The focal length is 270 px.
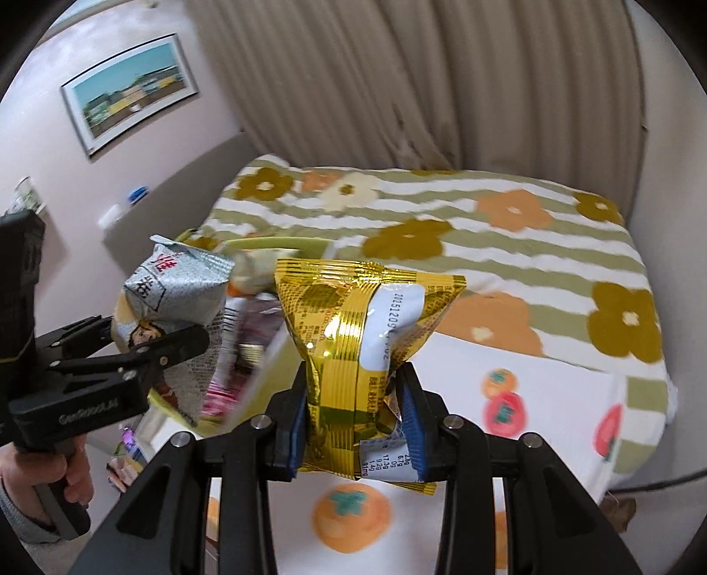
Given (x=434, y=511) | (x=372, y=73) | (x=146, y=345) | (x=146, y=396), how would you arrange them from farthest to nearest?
1. (x=372, y=73)
2. (x=434, y=511)
3. (x=146, y=345)
4. (x=146, y=396)

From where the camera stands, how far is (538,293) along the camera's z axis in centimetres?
56.8

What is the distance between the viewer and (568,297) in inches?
20.71

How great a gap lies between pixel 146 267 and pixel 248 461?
0.14 meters

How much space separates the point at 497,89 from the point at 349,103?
0.73 m

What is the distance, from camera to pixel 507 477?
63mm

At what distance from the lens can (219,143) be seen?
1.27m

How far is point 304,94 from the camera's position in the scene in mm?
1128

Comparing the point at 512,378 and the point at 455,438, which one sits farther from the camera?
the point at 512,378

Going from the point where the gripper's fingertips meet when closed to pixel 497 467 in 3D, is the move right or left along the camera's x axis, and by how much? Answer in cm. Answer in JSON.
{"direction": "right", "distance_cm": 4.3}

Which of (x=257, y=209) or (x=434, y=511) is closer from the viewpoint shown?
(x=434, y=511)

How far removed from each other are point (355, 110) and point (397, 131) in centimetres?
25.2

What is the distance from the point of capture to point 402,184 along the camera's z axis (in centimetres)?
106.9

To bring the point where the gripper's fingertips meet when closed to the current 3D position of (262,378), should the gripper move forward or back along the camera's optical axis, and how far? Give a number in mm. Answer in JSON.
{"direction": "forward", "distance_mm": 129}

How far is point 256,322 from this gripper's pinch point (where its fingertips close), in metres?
0.22

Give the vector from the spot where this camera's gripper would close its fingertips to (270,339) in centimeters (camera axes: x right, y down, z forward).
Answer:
(-10.2, 0.8, 18.5)

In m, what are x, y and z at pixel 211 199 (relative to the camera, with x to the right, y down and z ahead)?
(-0.762, -0.547, 1.233)

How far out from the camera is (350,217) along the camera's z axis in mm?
1011

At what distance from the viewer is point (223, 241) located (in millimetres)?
1019

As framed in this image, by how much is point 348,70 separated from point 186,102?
94.7 centimetres

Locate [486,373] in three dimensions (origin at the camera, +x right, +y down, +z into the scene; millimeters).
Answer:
(174, 94, 318)

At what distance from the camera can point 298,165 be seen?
150.8 centimetres

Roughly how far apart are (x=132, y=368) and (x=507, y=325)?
648 millimetres

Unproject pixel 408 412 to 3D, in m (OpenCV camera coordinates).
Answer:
(0.019, 0.039, 0.089)

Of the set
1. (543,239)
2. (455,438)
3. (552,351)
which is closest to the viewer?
(455,438)

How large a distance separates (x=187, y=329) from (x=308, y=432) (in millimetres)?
98
